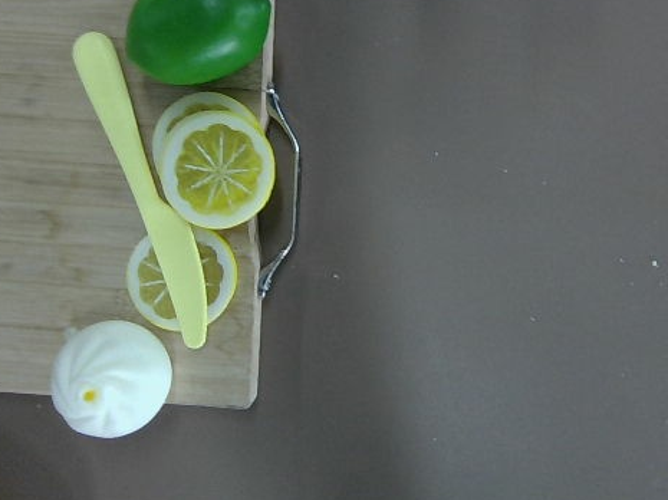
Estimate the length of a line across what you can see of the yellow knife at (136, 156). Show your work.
Actual size ~ 16.5 cm
Edge pixels: (88, 34), (206, 330)
Size in pixels = sqrt((206 - 88)**2 + (330 - 34)**2) = 319 px
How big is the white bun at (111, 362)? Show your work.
Actual size ~ 5.7 cm
Edge pixels: (111, 321), (111, 437)
Size in pixels = 437 - 321 = 116 px
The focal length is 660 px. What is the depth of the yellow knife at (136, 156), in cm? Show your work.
Depth = focal length * actual size / size in pixels = 660 * 16.5 / 319 = 34.1 cm
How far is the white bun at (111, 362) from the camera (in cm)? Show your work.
Depth = focal length * actual size / size in pixels = 660 * 5.7 / 116 = 32.4 cm
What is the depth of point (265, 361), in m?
0.375
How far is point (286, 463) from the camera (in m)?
0.380
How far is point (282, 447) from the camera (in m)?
0.379
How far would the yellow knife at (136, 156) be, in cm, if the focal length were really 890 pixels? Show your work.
Depth = focal length * actual size / size in pixels = 890 * 16.5 / 319 = 46.0 cm
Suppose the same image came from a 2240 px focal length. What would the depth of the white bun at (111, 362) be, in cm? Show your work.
Depth = focal length * actual size / size in pixels = 2240 * 5.7 / 116 = 110.1 cm
